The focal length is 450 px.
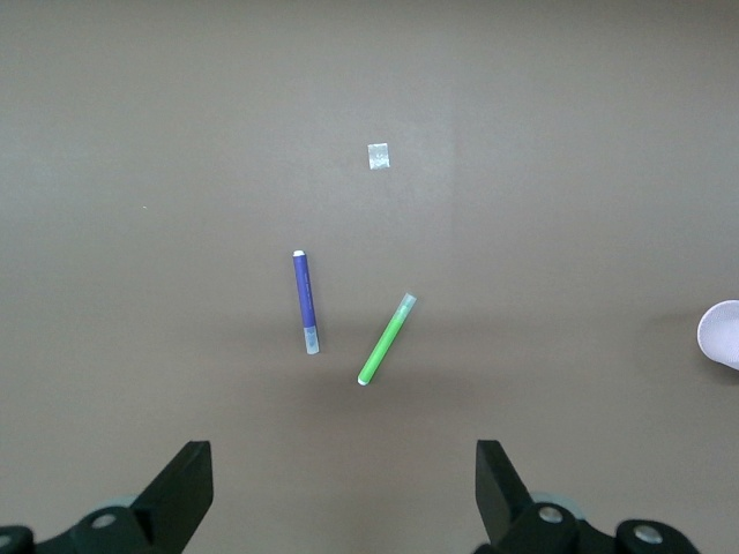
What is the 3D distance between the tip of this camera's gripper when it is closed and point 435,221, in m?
0.42

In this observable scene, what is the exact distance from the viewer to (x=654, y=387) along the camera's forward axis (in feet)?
1.86

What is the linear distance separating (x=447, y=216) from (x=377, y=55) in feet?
0.68

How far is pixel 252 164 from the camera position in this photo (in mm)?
549

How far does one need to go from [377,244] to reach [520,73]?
0.865ft

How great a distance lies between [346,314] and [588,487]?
392mm

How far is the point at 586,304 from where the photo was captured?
55.7 centimetres

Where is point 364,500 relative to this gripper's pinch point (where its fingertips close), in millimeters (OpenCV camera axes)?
(-2, 231, 434)

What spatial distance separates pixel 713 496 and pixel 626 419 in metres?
0.16

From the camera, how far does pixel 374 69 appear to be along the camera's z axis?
1.740 feet

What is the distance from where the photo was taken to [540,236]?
0.55m

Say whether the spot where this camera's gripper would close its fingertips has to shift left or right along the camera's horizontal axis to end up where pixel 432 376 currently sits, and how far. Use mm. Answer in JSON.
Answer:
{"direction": "right", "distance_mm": 86}

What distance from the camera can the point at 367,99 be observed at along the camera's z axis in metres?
0.54

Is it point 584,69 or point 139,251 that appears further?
point 139,251

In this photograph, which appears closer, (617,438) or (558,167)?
(558,167)

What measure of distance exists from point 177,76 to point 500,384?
1.819 ft

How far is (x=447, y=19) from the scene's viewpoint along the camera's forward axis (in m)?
0.52

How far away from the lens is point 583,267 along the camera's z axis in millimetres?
552

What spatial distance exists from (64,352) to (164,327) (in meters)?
0.14

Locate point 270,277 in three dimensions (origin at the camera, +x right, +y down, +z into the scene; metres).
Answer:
(-0.129, -0.006, 0.566)

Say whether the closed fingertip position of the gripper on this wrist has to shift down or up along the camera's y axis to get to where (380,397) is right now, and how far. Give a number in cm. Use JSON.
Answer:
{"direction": "down", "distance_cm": 8.8}

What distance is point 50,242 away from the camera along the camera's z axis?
22.43 inches

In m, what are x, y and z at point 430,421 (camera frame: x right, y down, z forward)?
(0.074, 0.182, 0.582)

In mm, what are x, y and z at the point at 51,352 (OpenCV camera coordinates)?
(-427, 94, 588)

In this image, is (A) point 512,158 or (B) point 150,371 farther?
(B) point 150,371
